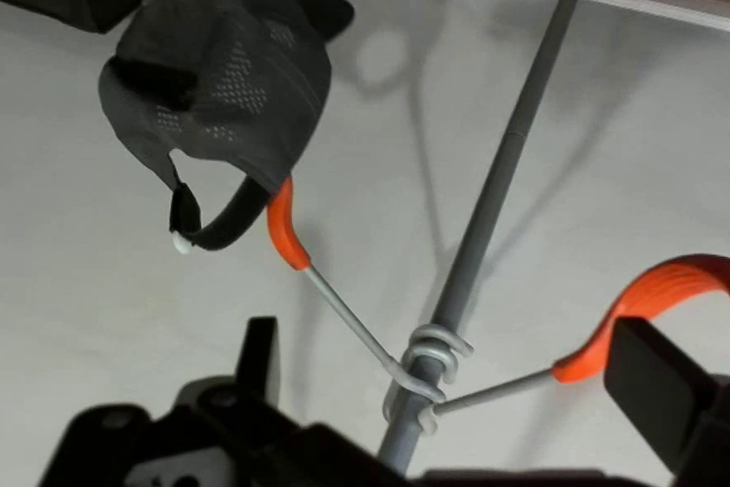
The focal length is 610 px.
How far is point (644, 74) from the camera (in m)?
1.06
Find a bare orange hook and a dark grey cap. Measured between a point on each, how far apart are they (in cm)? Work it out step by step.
Bare orange hook: at (686, 277), depth ≈ 28.6 cm
Dark grey cap: at (231, 94), depth ≈ 31.9 cm
Gap in the image plane ≈ 24.0 cm
Depth gap = 31.9 - 28.6 = 3.3 cm
Straight-line distance = √(gap in the image plane² + depth gap²) = √(24.0² + 3.3²) = 24.2 cm
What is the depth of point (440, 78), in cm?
105.1
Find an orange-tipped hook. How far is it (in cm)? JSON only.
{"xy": [282, 226], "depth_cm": 38.5}
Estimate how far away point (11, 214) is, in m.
0.85
